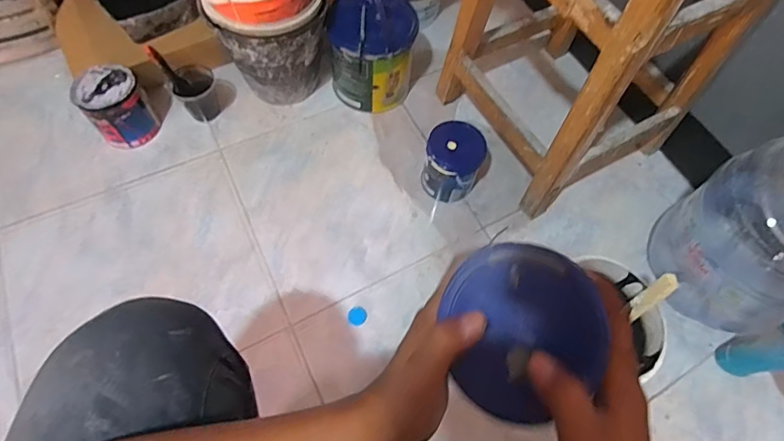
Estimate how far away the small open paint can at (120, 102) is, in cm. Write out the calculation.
Edges: (88, 69), (148, 143)
Real size ≈ 18.2 cm
Apparent size = √((148 - 88)² + (143 - 69)²) = 95 px
Focal length ≈ 480 px
Distance from the camera = focal length × real size / apparent size = 480 × 18.2 / 95 = 92.0 cm
